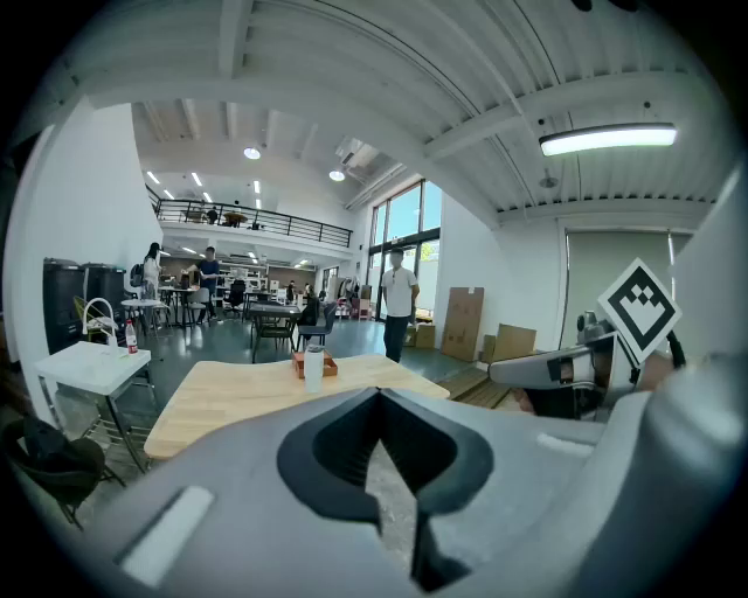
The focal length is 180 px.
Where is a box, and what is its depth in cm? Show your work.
Pixel: (465, 301)
Edge pixels: (445, 319), (480, 325)
Size in pixels = √((480 - 445)² + (325 - 319)²) = 36 px
Real size ≈ 60.6 cm
Distance = focal length × real size / size in pixels = 180 × 60.6 / 36 = 303.0 cm
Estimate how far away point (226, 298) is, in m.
4.316
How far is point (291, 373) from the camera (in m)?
0.957
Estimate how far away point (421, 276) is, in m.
4.440
